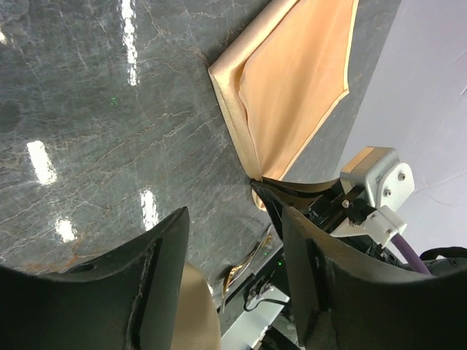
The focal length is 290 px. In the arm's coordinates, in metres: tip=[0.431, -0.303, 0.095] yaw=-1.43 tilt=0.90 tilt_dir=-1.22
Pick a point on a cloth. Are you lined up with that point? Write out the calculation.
Cloth: at (279, 79)
Spot straight below the gripper: (136, 152)
Gap right in the image ~ 0.168 m
Gap up in the image ~ -0.004 m
Image right, in the arm's axes = (cos(yaw), sin(yaw)) = (cos(-1.43), sin(-1.43)) = (0.140, -0.990)
Image up, in the arm's axes = (-sin(yaw), cos(yaw)) = (0.990, 0.140)
Move = gap right * image right + gap up * image up = 0.168 * (0.140, -0.990) + (-0.004) * (0.990, 0.140) = (0.020, -0.167) m
Target = tip + move = (0.431, -0.303) + (0.020, -0.167) = (0.451, -0.470) m
Length of the move = sqrt(0.020**2 + (-0.167)**2) = 0.168 m
Lined up (within 0.02 m)? 0.168 >= 0.02, so no
